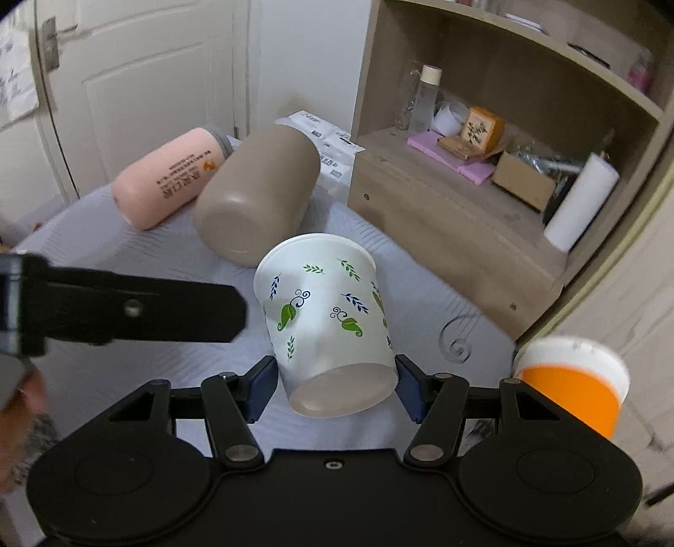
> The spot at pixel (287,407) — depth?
6.9 inches
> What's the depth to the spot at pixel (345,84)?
35.0 inches
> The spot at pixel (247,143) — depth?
8.8 inches
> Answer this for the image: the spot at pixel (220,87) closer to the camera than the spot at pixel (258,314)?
No
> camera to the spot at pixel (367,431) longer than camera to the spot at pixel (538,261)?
No
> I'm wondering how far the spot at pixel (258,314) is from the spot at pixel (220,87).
50.5 inches
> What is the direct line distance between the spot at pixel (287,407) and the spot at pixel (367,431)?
1.9 inches
